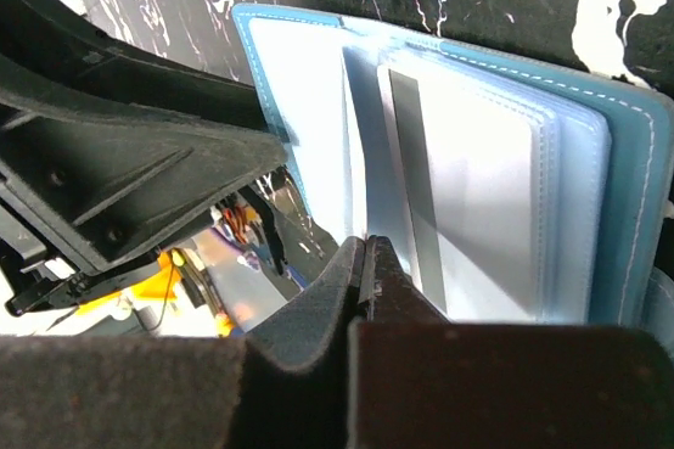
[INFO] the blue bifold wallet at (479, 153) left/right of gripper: Right.
